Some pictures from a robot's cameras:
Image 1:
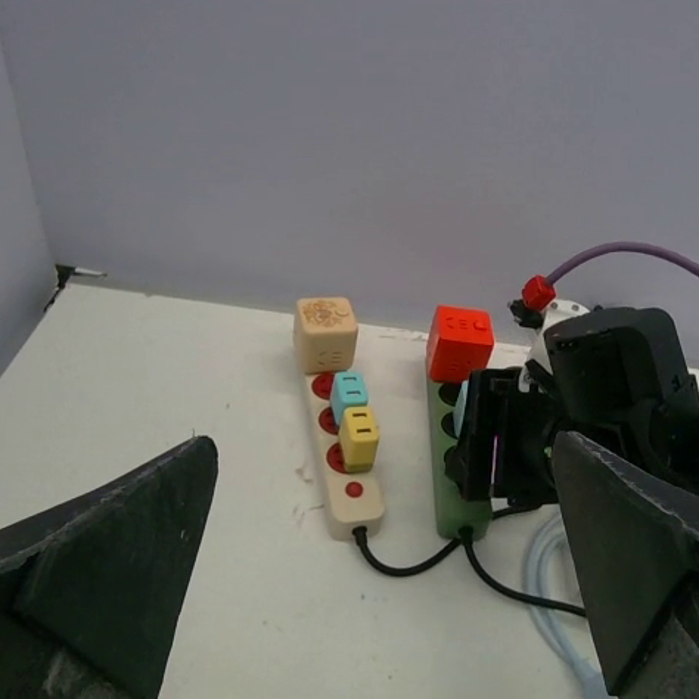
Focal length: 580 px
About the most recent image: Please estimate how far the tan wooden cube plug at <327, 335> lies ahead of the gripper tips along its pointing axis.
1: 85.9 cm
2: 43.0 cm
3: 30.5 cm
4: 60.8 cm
3
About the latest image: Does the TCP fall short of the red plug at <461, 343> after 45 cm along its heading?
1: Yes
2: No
2
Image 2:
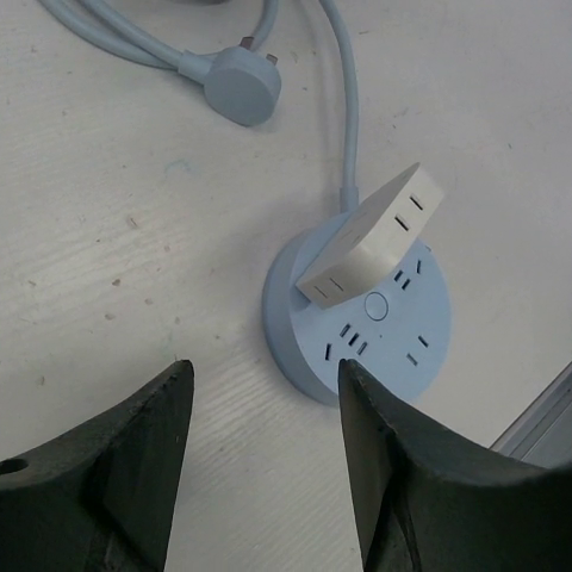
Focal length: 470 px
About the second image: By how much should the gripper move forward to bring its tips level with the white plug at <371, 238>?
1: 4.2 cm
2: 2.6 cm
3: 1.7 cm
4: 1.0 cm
1
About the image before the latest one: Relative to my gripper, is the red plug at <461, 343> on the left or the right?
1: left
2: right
2
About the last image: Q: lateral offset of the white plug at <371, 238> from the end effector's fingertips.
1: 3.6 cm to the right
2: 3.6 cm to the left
1
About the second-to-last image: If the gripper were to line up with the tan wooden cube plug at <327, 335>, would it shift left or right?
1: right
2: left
2
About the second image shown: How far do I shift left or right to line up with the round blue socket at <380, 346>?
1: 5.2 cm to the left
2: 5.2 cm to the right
2
